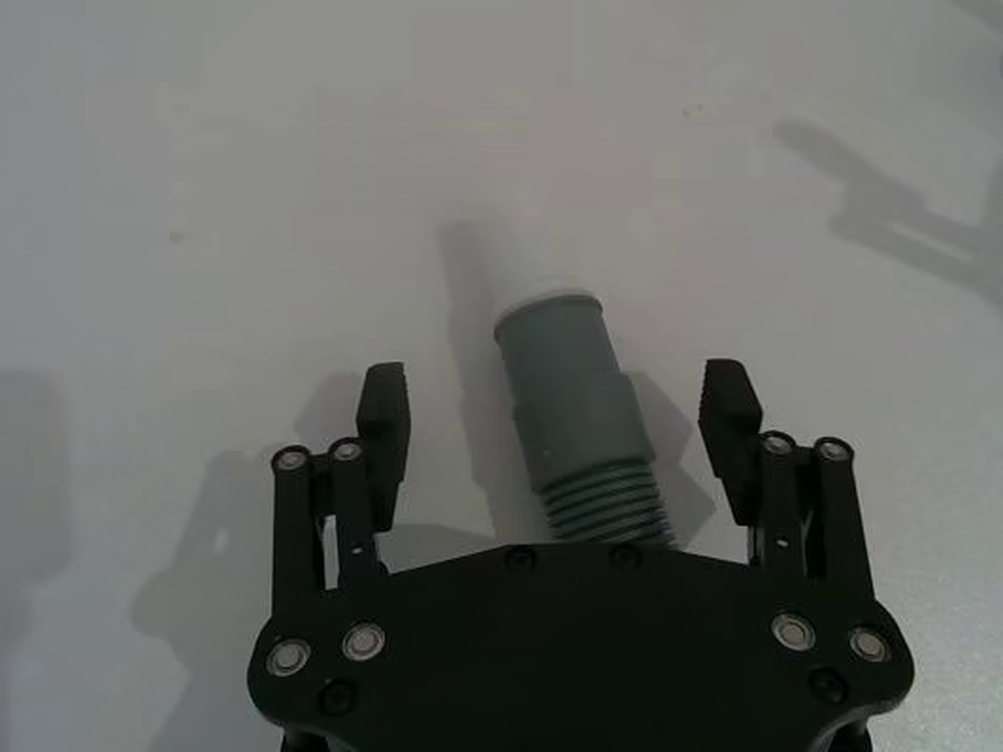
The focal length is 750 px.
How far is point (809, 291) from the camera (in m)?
0.22
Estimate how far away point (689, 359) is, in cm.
20.5
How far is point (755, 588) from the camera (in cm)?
11.0
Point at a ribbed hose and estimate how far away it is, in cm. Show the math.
Position in the image: (613, 502)
Opposite edges: (553, 533), (660, 498)
Size in the image = sqrt((660 - 553)**2 + (533 - 498)**2) = 113 px
Real size ~ 2.6 cm
Depth = focal length * real size / size in the image = 750 * 2.6 / 113 = 17.3 cm
